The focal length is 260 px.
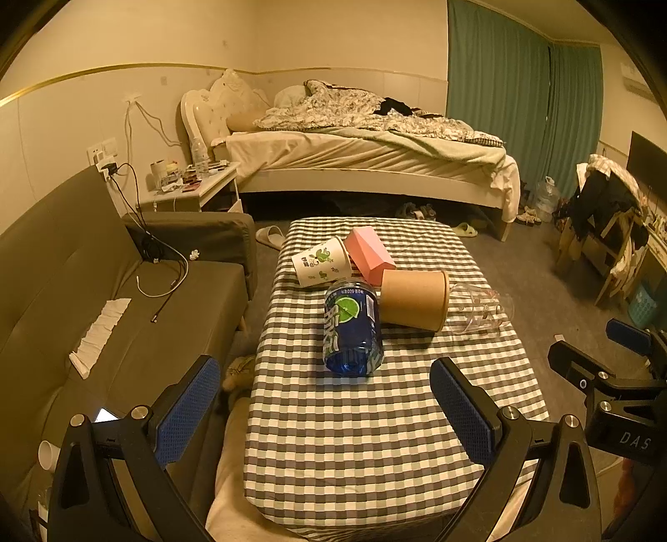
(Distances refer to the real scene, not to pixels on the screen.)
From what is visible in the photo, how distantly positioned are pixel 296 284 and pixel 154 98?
1.32 m

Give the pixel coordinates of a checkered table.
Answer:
(375, 437)

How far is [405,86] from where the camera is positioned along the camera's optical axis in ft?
6.58

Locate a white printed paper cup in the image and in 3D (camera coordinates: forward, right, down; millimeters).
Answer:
(321, 267), at (379, -4, -27)

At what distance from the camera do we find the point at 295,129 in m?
1.28

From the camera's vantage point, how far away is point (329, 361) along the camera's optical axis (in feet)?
0.90

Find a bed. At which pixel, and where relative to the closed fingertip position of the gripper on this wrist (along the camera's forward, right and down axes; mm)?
(367,154), offset (1133, 239, -756)

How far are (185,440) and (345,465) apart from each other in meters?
0.20

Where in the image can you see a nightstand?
[216, 184]

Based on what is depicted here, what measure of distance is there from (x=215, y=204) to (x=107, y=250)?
658mm

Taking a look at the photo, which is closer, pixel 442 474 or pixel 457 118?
pixel 442 474

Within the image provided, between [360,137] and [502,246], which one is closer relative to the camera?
[360,137]

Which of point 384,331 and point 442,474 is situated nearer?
point 442,474

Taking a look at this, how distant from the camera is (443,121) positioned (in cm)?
156.7

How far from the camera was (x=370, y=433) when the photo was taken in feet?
0.79

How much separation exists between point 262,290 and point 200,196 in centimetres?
49.5

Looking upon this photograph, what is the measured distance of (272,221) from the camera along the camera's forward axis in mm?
1592

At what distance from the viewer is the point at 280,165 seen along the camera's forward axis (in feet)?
4.39

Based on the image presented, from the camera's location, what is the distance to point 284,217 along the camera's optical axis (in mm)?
1629

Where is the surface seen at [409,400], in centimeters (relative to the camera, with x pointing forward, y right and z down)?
(26.8, 10.0, 13.4)

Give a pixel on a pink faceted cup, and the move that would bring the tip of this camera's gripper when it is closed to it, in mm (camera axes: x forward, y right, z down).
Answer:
[370, 254], offset (266, 74, -83)

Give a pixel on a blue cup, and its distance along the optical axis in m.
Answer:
(352, 329), 0.273 m

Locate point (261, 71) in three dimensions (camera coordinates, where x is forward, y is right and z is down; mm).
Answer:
(1960, -663, -2284)
